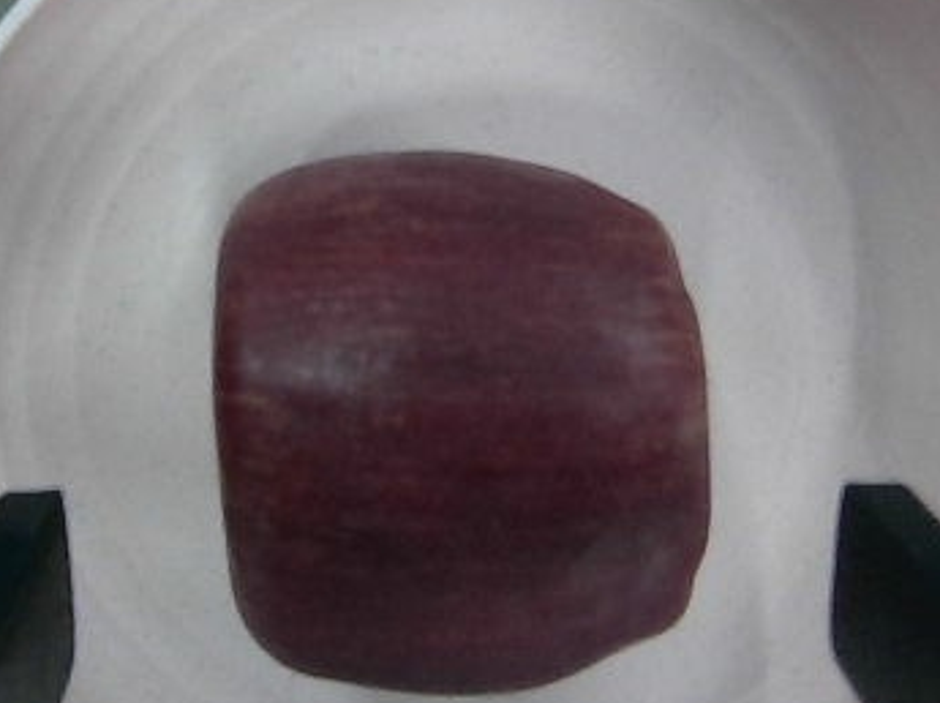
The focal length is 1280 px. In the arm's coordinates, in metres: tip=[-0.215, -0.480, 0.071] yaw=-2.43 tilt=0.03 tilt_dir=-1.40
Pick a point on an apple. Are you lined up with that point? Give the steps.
Apple: at (464, 440)
Spot straight below the gripper: (449, 525)
Gap right in the picture ≈ 0.001 m
Gap up in the picture ≈ 0.014 m
Picture right, in the arm's axes = (cos(yaw), sin(yaw)) = (cos(-2.43), sin(-2.43)) = (-0.757, -0.653)
Picture up, in the arm's axes = (-sin(yaw), cos(yaw)) = (0.653, -0.757)
Move = gap right × picture right + gap up × picture up = 0.001 × (-0.757, -0.653) + 0.014 × (0.653, -0.757) = (0.008, -0.011) m
Target = tip + move = (-0.215, -0.480) + (0.008, -0.011) = (-0.207, -0.491) m
Length of the move = √(0.008² + (-0.011)²) = 0.014 m
Lined up (within 0.02 m)? 0.014 < 0.02, so yes
